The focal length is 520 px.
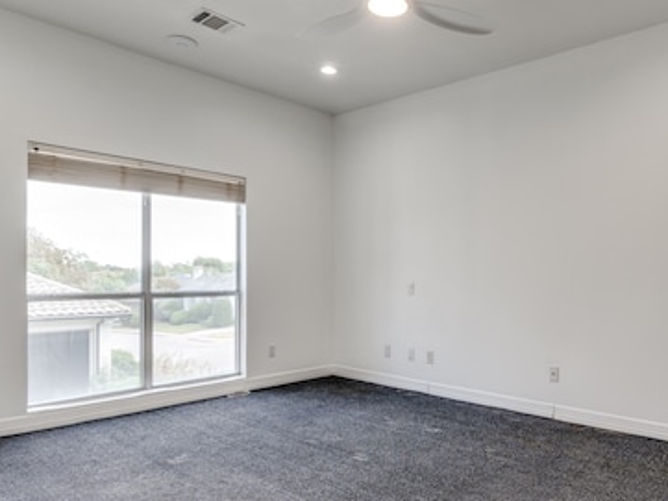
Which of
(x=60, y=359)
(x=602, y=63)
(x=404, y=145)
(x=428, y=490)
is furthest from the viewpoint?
(x=404, y=145)

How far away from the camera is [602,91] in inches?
142

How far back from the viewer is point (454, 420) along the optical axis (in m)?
3.84

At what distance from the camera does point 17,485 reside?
305 cm

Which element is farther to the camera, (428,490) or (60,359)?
(60,359)

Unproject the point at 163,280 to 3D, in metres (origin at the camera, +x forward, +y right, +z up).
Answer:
(4.81, -1.42, -0.27)

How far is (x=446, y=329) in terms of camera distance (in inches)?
181

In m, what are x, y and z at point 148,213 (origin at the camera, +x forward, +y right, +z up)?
(4.76, -1.52, 0.30)

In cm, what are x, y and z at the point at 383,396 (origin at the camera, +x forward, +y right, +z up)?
(467, 48, -134)

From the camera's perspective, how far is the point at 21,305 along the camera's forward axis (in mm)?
4038

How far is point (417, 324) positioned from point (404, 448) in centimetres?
172

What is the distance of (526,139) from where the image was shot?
4.07 m

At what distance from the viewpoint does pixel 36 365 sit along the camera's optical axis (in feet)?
13.7

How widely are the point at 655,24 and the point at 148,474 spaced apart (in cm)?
433

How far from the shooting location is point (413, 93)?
16.4 feet

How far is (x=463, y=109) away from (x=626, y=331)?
2382 millimetres

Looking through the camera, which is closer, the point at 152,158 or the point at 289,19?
the point at 289,19

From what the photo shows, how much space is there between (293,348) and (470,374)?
1.93 metres

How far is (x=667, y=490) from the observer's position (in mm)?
2398

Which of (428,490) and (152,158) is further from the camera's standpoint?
(152,158)

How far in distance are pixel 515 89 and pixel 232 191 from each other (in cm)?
275

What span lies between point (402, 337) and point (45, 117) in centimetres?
336

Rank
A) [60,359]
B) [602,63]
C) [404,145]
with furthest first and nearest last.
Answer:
1. [404,145]
2. [60,359]
3. [602,63]
